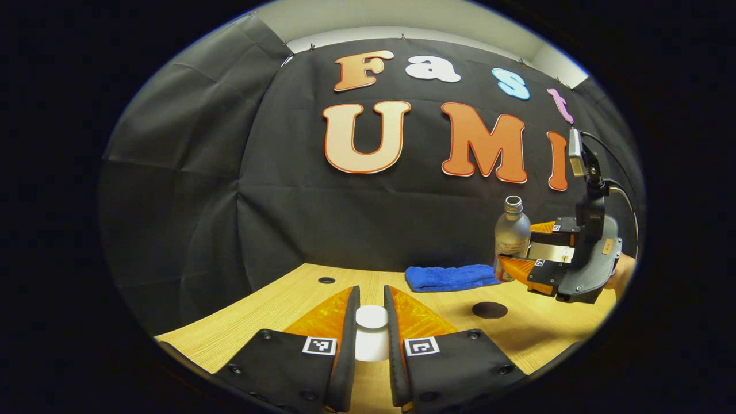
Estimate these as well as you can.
depth at the spot at x=298, y=260: 68.8cm
the spot at x=322, y=175 distance to camera: 63.5cm
the spot at x=298, y=188 distance to camera: 64.2cm
the spot at x=372, y=213 z distance from camera: 62.9cm
measured depth of the spot at x=258, y=153: 59.1cm
the spot at x=230, y=291 depth from viewpoint: 51.1cm
lens-to-spot at x=458, y=192 distance: 57.4cm
